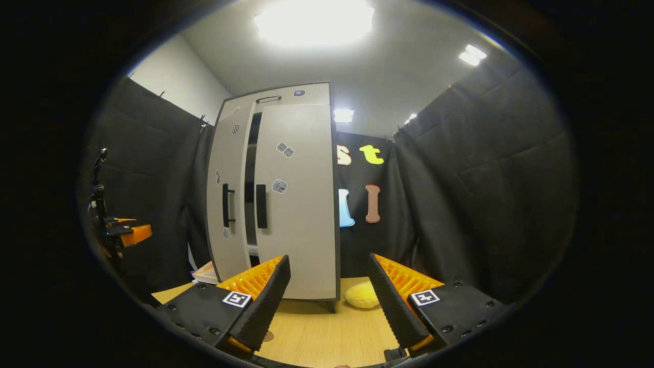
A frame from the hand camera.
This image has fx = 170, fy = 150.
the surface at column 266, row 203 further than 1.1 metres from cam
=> Nope.
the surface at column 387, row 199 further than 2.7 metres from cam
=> Nope.
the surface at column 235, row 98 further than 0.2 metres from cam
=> Yep.
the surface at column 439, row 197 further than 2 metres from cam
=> Nope.
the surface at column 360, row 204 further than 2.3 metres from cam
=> Nope.
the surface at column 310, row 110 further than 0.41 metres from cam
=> Yep.
